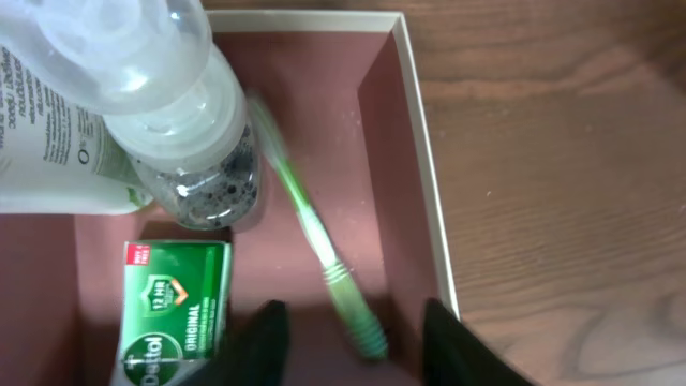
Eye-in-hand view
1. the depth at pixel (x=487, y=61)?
roughly 28.0 cm
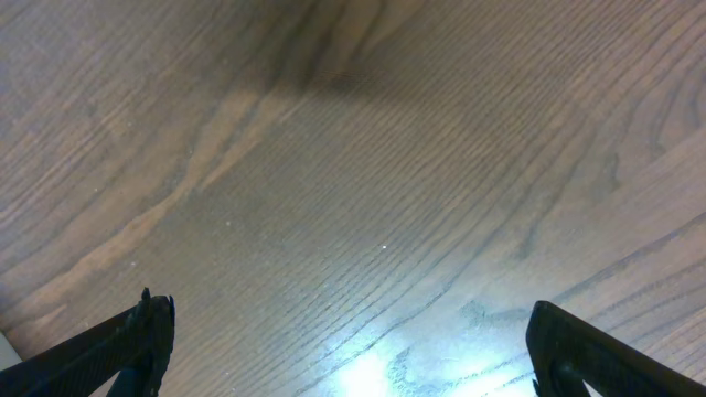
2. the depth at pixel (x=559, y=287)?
roughly 24.3 cm
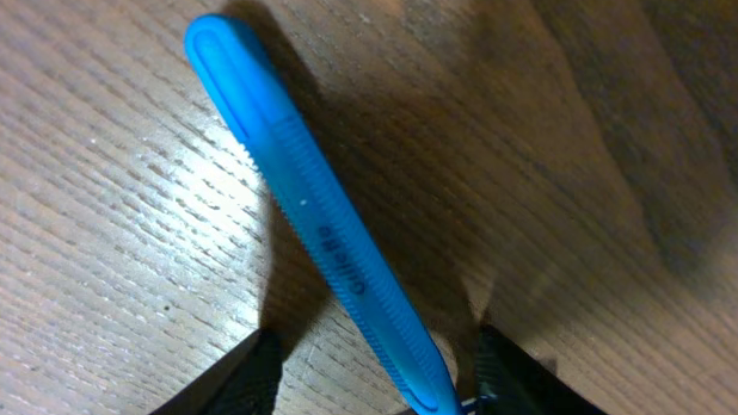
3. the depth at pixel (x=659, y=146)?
roughly 7.7 cm
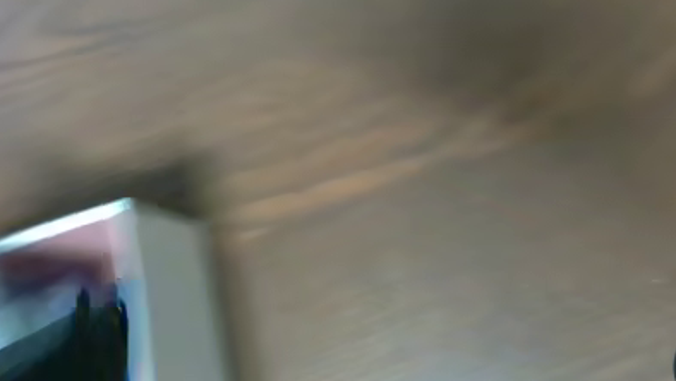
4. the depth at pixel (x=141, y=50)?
roughly 47.0 cm
